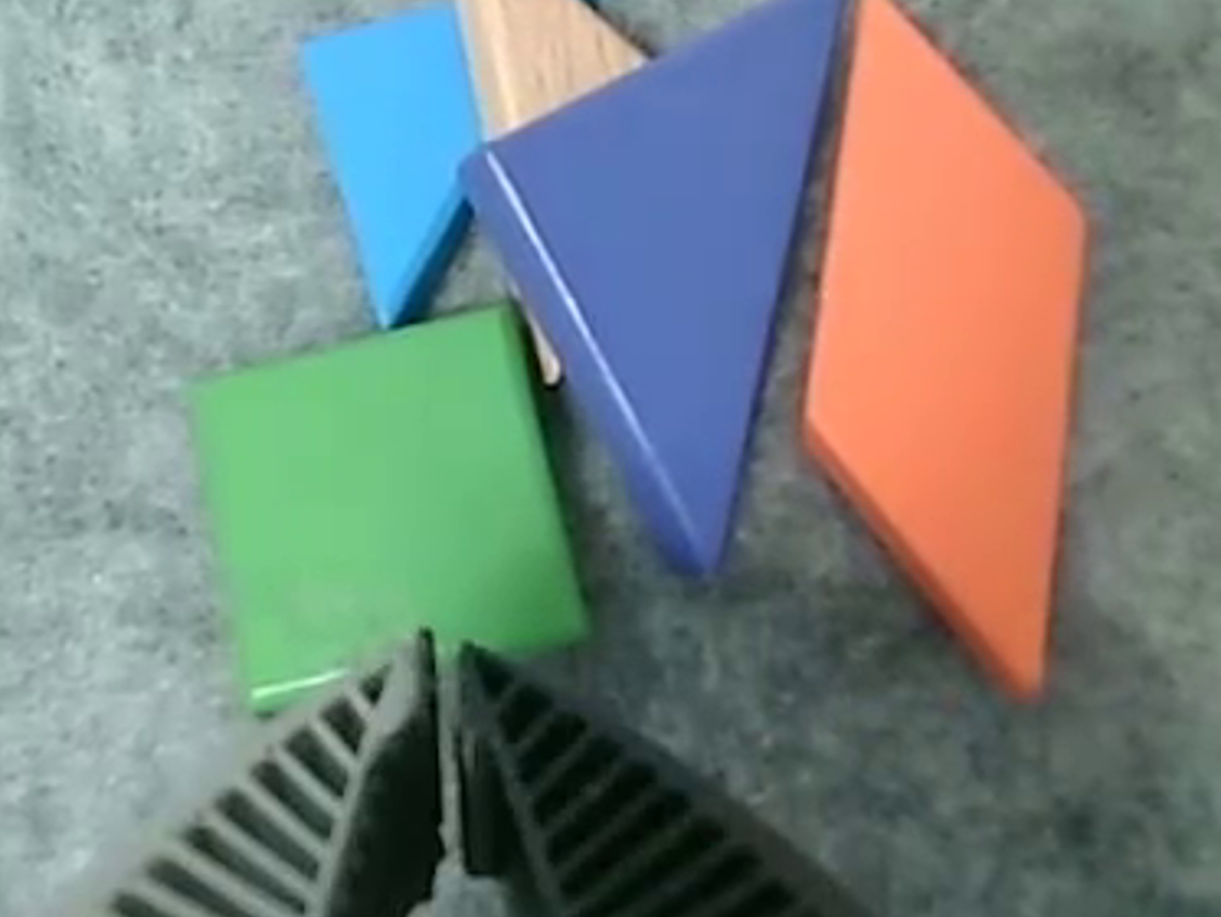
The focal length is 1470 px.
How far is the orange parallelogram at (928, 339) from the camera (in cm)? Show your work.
Real size ≈ 2.5 cm
Edges: (814, 328), (1075, 355)
Size in pixels = √((1075 − 814)² + (355 − 328)²) = 262 px
Depth = focal length × real size ÷ size in pixels = 1470 × 2.5 ÷ 262 = 14.0 cm
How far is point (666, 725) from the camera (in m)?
0.149
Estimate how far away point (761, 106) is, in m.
0.148
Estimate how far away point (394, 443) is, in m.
0.142
